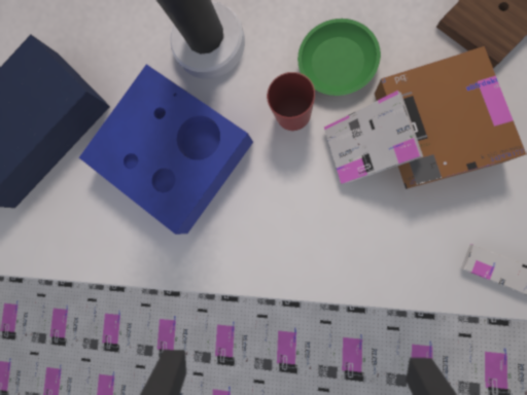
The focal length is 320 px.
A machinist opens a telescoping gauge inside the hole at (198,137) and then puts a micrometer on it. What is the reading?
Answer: 5 centimeters
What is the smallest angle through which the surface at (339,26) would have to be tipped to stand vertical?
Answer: 46 deg
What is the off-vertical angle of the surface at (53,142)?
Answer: 0 deg
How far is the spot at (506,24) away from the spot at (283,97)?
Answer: 25 centimeters
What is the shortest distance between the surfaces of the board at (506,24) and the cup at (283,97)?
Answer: 16 centimeters
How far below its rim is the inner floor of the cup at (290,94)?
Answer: 5 centimeters
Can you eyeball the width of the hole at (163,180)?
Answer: 3 centimeters
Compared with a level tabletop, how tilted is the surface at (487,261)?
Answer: 0 deg
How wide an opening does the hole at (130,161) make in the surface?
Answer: 2 centimeters
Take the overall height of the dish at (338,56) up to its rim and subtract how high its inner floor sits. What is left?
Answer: 1 centimeter
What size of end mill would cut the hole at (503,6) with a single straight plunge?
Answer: 1 centimeter
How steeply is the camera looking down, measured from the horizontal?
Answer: 80 deg
